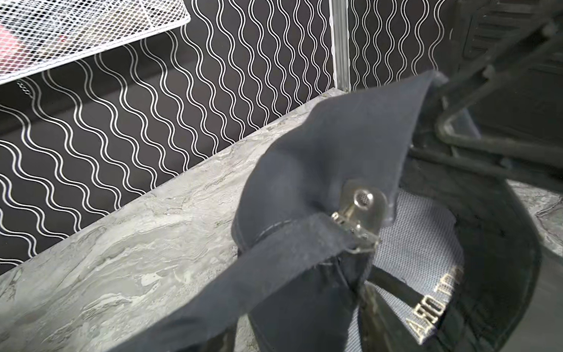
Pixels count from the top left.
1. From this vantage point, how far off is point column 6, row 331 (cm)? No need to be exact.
around 44 centimetres
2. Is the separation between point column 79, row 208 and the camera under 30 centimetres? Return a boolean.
false
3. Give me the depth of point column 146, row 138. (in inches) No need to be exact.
around 22 inches
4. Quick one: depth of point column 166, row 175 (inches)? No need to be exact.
around 25 inches
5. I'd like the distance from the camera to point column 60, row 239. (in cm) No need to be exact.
around 58 centimetres
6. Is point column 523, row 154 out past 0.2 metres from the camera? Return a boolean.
false
